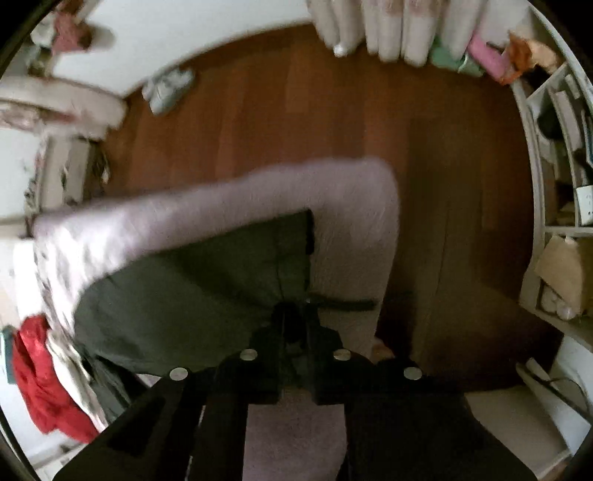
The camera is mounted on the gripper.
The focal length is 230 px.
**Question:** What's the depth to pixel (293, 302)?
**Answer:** Pixel (293, 302) lies at roughly 13.3 cm from the camera.

